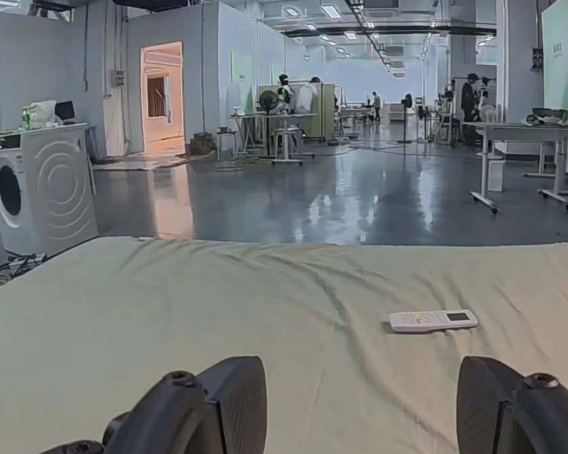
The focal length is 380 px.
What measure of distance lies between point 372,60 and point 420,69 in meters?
0.91

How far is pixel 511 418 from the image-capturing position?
6.2cm

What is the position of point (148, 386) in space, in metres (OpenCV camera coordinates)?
(-0.212, 0.238, 0.537)

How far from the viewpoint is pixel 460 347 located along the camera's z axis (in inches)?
21.73

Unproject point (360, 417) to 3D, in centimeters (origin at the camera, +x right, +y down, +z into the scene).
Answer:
(8.6, 24.5, 44.8)

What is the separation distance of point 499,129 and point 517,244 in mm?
1131

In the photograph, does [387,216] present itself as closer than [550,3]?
Yes

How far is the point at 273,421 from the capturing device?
18.11 inches

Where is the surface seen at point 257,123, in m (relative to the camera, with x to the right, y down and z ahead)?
(-0.517, -1.848, 6.780)

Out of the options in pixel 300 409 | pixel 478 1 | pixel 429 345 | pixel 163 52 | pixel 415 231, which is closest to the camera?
pixel 300 409

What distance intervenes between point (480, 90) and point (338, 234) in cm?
504.0

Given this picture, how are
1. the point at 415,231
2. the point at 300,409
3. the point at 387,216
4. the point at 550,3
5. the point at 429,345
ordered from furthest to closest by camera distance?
the point at 550,3 → the point at 387,216 → the point at 415,231 → the point at 429,345 → the point at 300,409

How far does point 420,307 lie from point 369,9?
7444mm

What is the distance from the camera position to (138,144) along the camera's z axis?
7425mm

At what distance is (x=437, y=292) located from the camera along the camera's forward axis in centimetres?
74.0

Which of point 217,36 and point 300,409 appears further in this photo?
point 217,36

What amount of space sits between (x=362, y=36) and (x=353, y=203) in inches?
177.04

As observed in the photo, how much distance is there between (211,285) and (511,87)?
18.780 ft

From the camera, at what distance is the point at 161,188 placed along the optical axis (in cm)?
474.6

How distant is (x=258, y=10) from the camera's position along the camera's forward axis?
23.026 ft

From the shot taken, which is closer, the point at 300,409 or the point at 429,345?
the point at 300,409

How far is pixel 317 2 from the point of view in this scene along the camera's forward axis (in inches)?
267.28

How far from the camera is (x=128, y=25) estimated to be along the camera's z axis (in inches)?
273.20
